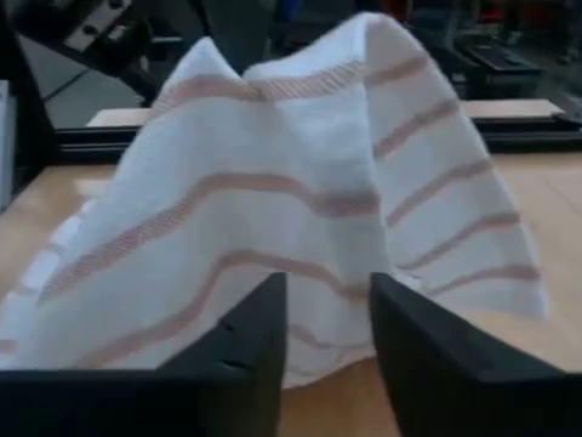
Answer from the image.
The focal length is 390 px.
Report the point-to-point distance between the towel at column 291, row 205 and the spot at pixel column 531, row 51. Give it in metres.
=> ~4.738 m
If you measured from the camera, would the spot at pixel column 559, row 333 or the spot at pixel column 182, row 147 be closer?
=> The spot at pixel column 182, row 147 is in front.
Between the spot at pixel column 434, row 247 and the spot at pixel column 182, row 147, how far is it (metres)?
=> Just about 0.114 m.
